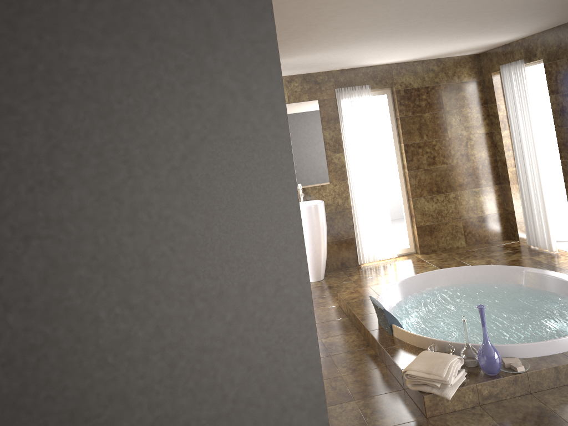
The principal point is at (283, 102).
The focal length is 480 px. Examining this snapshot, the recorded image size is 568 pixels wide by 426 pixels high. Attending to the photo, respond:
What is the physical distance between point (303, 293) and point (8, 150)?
1413 millimetres

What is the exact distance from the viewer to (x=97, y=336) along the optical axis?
201 centimetres

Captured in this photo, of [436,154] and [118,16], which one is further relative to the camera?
[436,154]

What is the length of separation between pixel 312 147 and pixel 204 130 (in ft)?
13.2

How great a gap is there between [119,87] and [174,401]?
1361mm

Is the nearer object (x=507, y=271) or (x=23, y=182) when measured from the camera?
(x=23, y=182)

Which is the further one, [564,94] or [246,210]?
[564,94]

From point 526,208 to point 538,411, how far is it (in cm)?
354

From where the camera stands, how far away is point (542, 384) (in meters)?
2.90

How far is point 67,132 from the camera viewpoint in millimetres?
2065

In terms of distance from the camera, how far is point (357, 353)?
3.71 m

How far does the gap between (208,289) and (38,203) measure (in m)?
0.81

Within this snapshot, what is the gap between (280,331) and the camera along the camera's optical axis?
83.3 inches

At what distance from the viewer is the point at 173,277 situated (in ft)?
6.80

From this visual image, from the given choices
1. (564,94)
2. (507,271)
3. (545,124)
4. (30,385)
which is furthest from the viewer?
(545,124)

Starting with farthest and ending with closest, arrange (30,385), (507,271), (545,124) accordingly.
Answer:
(545,124), (507,271), (30,385)

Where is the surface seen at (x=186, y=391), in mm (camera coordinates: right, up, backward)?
(-416, -1226, -2037)

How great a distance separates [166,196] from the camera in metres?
2.10

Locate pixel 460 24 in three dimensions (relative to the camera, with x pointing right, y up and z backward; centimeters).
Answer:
(154, 69, -420)

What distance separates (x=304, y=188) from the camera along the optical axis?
6027 mm

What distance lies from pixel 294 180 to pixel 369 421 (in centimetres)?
172

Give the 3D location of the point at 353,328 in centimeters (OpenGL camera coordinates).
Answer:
(60, -196, -417)

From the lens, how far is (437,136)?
250 inches
